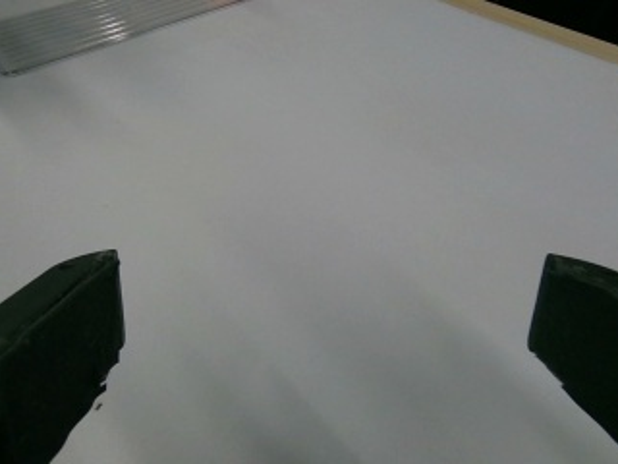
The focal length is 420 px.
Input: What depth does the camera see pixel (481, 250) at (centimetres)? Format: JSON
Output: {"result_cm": 20}
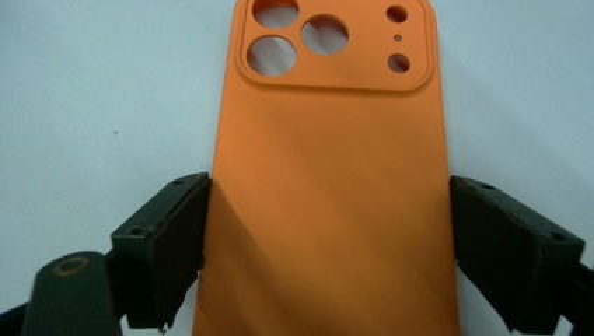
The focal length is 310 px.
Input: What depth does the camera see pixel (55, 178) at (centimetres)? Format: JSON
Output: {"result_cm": 11}
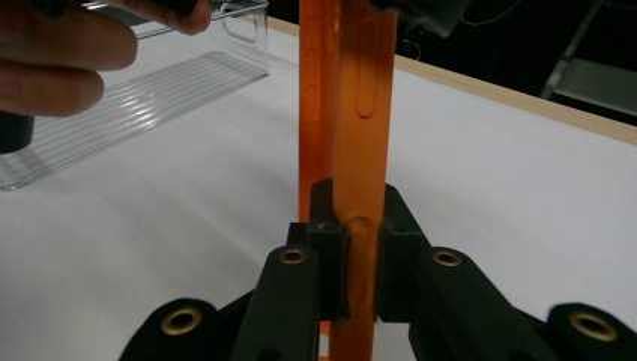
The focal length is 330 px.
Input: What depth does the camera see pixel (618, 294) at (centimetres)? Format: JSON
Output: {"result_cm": 18}
